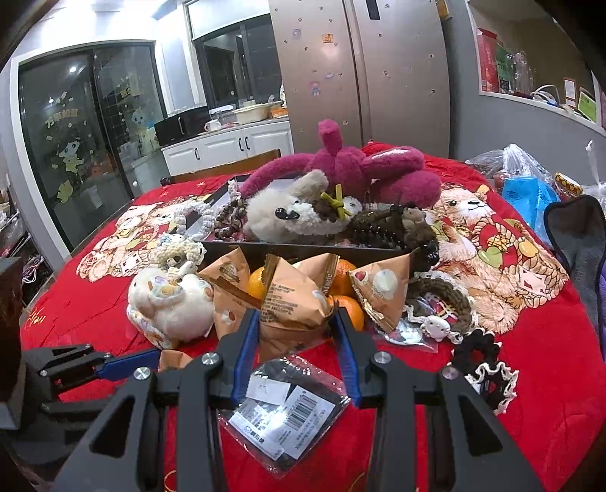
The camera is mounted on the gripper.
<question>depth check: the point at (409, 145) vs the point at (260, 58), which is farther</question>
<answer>point at (260, 58)</answer>
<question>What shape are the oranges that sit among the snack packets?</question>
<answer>The oranges are round.</answer>
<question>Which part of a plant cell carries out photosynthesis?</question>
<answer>Photosynthesis takes place in the chloroplasts.</answer>
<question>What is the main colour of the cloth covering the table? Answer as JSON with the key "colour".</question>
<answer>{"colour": "red"}</answer>
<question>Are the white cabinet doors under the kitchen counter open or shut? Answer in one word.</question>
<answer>Shut</answer>
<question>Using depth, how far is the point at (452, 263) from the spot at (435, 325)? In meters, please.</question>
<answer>0.096</answer>
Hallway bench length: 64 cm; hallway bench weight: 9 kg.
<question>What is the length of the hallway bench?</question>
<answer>The hallway bench is 64 cm long.</answer>
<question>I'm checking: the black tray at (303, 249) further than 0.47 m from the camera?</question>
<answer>No.</answer>
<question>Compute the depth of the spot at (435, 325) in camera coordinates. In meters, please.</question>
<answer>0.145</answer>
